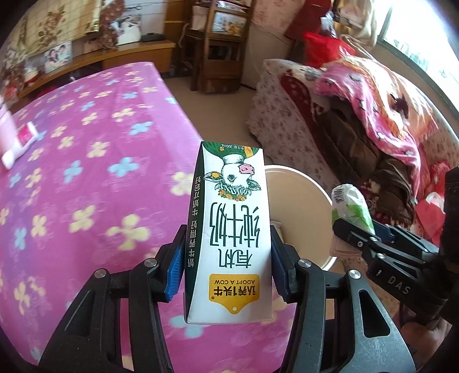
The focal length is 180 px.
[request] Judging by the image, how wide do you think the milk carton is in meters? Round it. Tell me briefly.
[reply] It's about 0.05 m across.
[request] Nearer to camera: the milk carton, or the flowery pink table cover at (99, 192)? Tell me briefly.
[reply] The milk carton is closer to the camera.
